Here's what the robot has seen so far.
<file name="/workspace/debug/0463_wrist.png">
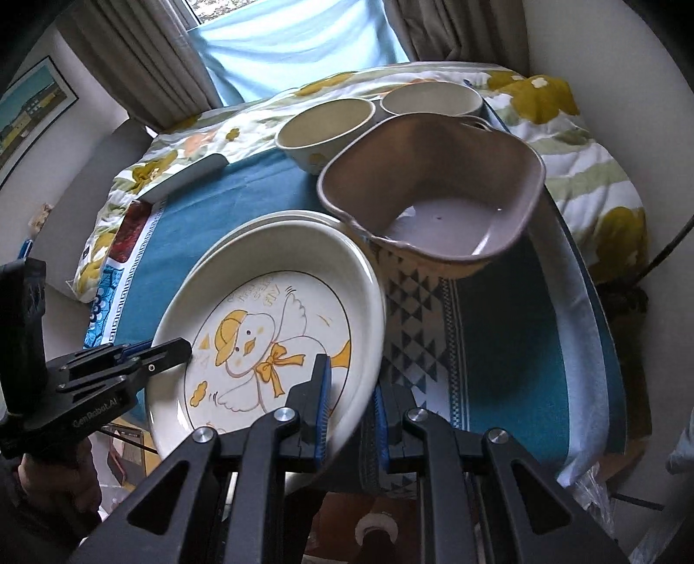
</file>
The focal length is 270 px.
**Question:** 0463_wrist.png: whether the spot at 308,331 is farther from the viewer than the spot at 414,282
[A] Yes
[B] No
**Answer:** [B] No

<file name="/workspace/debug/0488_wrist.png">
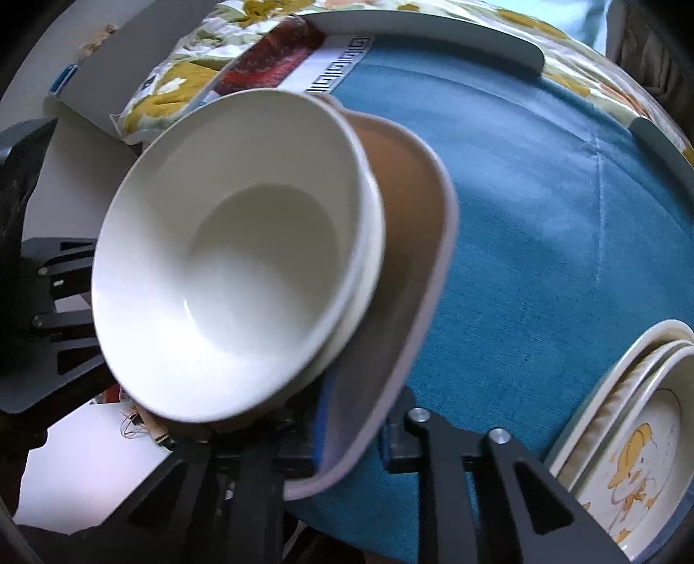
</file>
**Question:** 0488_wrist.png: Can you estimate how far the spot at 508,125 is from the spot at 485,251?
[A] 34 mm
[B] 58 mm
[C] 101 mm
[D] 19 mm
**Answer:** [C] 101 mm

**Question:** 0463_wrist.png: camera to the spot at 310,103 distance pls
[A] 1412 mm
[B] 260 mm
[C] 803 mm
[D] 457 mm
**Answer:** [C] 803 mm

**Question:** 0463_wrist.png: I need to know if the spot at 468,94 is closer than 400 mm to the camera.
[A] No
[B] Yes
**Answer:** [B] Yes

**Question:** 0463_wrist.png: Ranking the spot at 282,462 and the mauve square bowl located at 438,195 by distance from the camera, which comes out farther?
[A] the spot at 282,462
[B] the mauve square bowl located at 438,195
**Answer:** [B] the mauve square bowl located at 438,195

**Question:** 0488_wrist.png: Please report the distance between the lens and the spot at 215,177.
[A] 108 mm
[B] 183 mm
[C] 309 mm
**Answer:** [A] 108 mm

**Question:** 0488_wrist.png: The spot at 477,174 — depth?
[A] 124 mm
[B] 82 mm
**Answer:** [A] 124 mm

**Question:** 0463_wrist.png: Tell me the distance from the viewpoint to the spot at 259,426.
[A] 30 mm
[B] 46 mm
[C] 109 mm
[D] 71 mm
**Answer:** [D] 71 mm

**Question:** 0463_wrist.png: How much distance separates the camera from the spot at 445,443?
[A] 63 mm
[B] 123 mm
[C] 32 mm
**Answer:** [A] 63 mm

